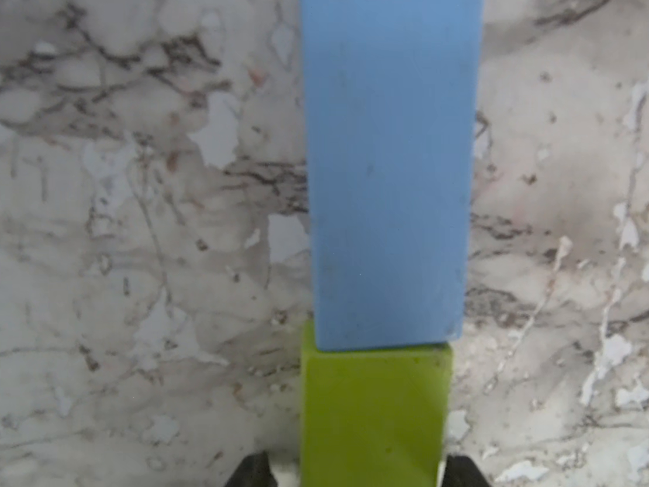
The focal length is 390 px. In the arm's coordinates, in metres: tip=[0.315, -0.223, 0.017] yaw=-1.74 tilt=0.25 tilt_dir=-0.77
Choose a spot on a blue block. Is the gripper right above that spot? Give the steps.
Blue block: pixel (384, 223)
Where the gripper would land: (353, 472)
Offset right in the picture ≈ 0.004 m
Offset up in the picture ≈ 0.060 m
Picture right, in the arm's axes = (cos(yaw), sin(yaw)) = (cos(-1.74), sin(-1.74)) = (-0.168, -0.986)
Picture up, in the arm's axes = (-sin(yaw), cos(yaw)) = (0.986, -0.168)
Move = offset right × picture right + offset up × picture up = 0.004 × (-0.168, -0.986) + 0.060 × (0.986, -0.168) = (0.058, -0.014) m
Goal = tip + move = (0.315, -0.223) + (0.058, -0.014) = (0.373, -0.237) m
Length of the move = √(0.058² + (-0.014)²) = 0.060 m
Lined up (within 0.02 m)? 0.060 ≥ 0.02, so no
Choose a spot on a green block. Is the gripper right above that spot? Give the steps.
Green block: pixel (376, 394)
Where the gripper would land: (353, 472)
Offset right in the picture ≈ 0.003 m
Offset up in the picture ≈ 0.029 m
Picture right, in the arm's axes = (cos(yaw), sin(yaw)) = (cos(-1.74), sin(-1.74)) = (-0.168, -0.986)
Picture up, in the arm's axes = (-sin(yaw), cos(yaw)) = (0.986, -0.168)
Move = offset right × picture right + offset up × picture up = 0.003 × (-0.168, -0.986) + 0.029 × (0.986, -0.168) = (0.028, -0.008) m
Goal = tip + move = (0.315, -0.223) + (0.028, -0.008) = (0.343, -0.231) m
Length of the move = √(0.028² + (-0.008)²) = 0.029 m
Lined up (within 0.02 m)? 0.029 ≥ 0.02, so no
